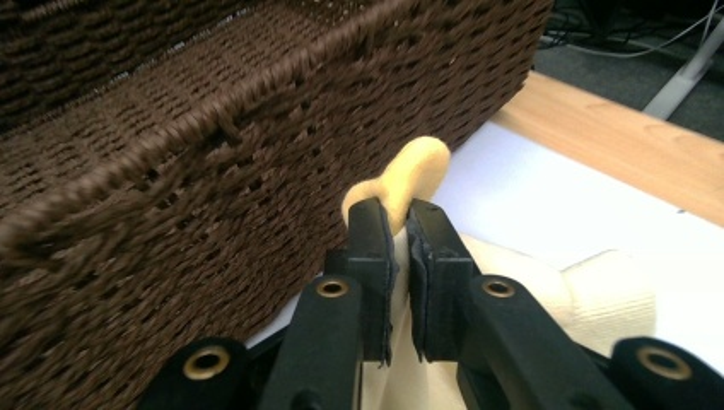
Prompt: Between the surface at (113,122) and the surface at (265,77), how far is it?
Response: approx. 250 millimetres

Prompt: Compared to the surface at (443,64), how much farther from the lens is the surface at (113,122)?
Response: approx. 120 millimetres

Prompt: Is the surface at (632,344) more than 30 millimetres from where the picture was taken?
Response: yes

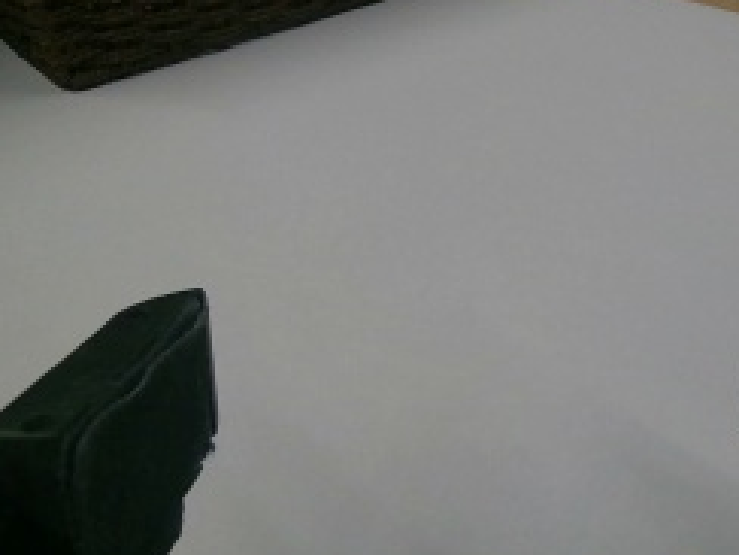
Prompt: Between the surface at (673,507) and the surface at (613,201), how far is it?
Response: approx. 125 millimetres

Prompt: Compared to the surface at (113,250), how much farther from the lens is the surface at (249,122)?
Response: approx. 67 millimetres

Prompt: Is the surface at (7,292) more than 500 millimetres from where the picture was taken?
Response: no

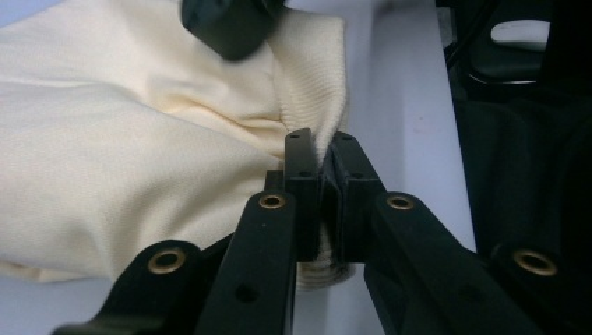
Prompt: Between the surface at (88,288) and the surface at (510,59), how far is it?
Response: approx. 726 millimetres

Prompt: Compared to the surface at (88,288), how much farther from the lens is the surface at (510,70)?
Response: approx. 445 millimetres

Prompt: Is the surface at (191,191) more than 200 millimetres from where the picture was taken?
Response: no

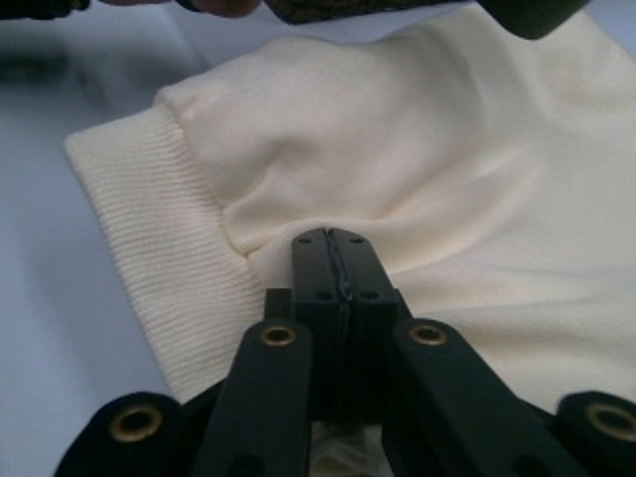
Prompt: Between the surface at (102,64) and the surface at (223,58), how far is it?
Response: approx. 62 millimetres

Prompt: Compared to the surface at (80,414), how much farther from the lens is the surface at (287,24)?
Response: approx. 148 millimetres

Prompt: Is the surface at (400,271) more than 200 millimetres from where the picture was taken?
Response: no

